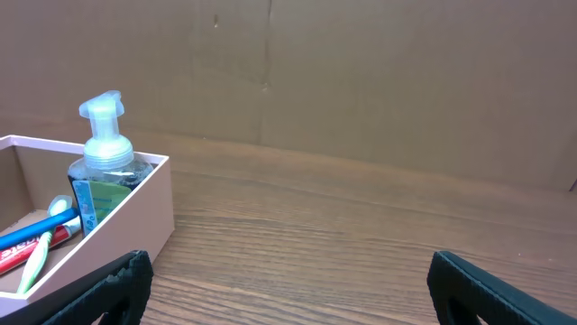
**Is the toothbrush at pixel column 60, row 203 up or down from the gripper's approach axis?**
down

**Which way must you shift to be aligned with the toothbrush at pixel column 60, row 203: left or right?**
left

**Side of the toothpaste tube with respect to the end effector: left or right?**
left

